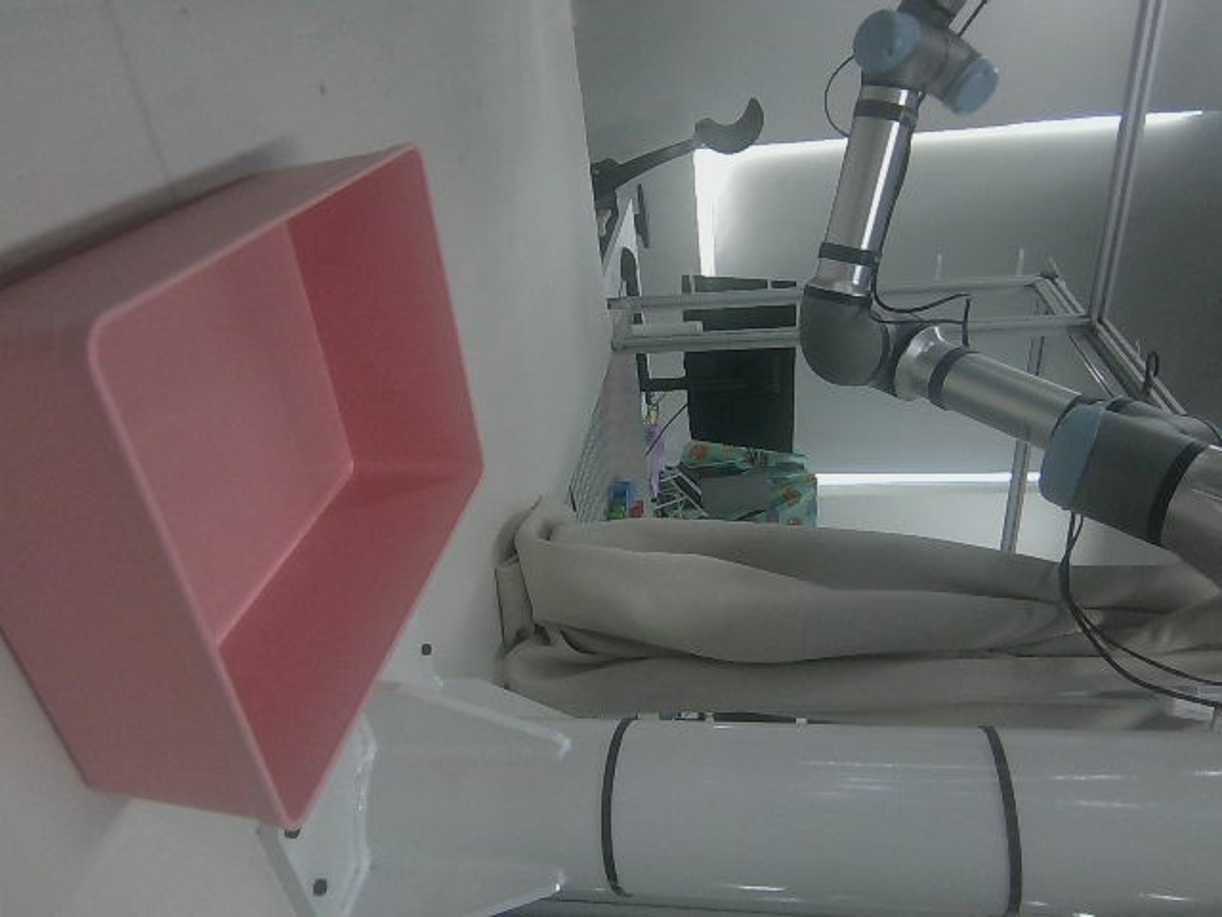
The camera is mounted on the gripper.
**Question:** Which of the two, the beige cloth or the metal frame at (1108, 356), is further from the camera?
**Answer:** metal frame

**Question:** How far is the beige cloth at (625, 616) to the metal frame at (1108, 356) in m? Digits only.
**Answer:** 1.061

